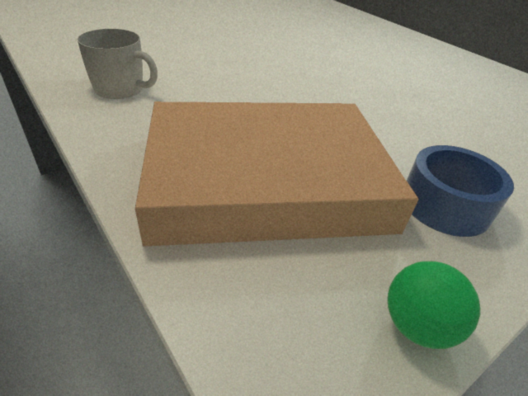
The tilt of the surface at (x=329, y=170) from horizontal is 0 degrees.
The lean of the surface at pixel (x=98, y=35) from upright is 1 degree.
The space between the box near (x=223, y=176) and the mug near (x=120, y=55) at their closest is 0.097 metres.
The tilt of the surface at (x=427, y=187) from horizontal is 90 degrees.
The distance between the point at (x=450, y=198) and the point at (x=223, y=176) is 0.217 metres.
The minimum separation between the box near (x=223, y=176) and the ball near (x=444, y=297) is 0.066 metres.
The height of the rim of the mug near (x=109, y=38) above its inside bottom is 0.070 metres.
